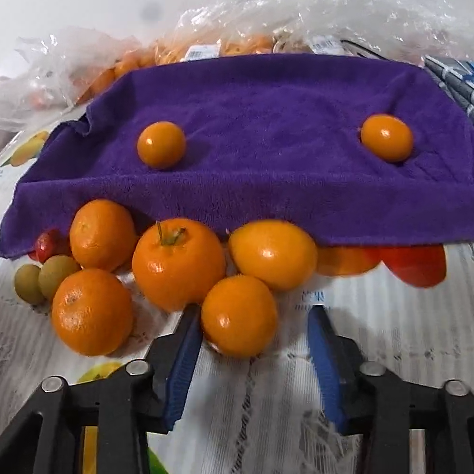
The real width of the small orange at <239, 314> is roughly 3 cm.
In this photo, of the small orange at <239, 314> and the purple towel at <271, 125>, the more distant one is the purple towel.
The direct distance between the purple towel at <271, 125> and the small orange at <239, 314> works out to 17 cm.
